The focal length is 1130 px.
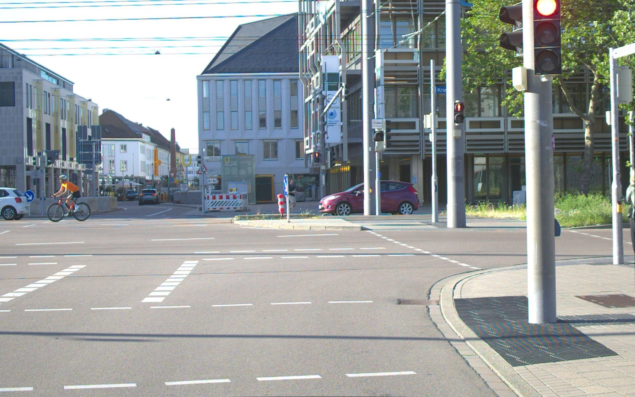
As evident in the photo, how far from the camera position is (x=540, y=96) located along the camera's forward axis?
240 ft

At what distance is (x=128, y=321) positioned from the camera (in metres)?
11.8

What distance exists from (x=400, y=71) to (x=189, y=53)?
100 feet

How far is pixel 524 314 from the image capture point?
12.3 meters

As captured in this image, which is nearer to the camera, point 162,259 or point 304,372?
point 304,372

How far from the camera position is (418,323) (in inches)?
461

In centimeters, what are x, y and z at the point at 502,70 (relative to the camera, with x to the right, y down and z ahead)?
(1107, -729, 6717)

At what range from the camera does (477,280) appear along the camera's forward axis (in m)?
16.3

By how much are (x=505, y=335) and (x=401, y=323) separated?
50.8 inches

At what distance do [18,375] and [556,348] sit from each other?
14.9 feet

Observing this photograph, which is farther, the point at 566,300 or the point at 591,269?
the point at 591,269

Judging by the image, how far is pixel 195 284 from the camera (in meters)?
15.8

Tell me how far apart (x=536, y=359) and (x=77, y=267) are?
1141cm

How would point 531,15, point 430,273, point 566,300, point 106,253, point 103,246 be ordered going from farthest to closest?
point 531,15 → point 103,246 → point 106,253 → point 430,273 → point 566,300

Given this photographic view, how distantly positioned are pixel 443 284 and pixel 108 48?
23.3 metres

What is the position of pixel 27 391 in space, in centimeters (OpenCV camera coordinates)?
(-206, 140, 810)

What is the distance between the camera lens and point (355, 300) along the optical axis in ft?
45.2

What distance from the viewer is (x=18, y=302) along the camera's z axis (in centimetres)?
1359

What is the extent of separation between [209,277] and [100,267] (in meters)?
2.81

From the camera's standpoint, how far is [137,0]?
33.8 metres

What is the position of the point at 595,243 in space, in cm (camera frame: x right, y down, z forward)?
(602, 105, 2433)

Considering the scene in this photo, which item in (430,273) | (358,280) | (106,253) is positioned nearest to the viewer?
(358,280)
